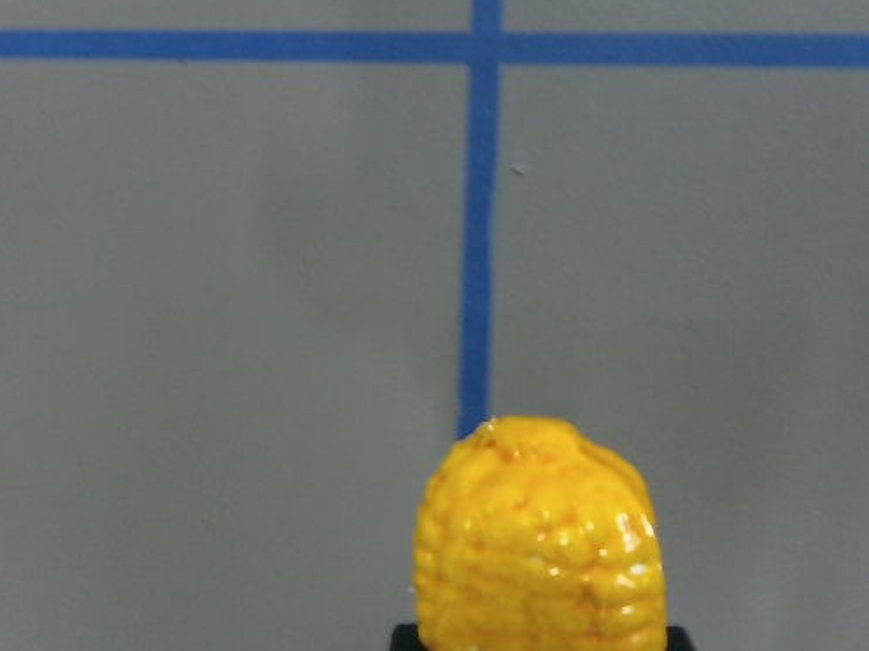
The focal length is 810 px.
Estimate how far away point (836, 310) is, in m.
0.243
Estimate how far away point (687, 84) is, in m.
0.249
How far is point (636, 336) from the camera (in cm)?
25.2
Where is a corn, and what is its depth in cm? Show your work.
Position in the image: (535, 545)
Edges: (416, 533), (654, 533)
Apparent span = 654 - 416 = 238 px
Physical span: about 4.5 cm
Distance = focal length * physical span / apparent span = 810 * 4.5 / 238 = 15.3 cm
